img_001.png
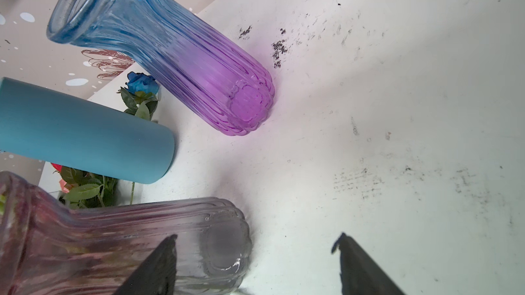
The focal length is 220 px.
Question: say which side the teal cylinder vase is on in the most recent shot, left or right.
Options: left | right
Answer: left

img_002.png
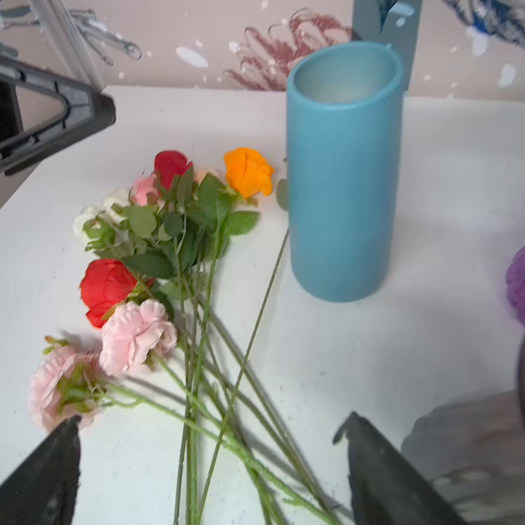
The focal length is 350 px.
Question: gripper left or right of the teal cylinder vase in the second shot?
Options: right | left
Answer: left

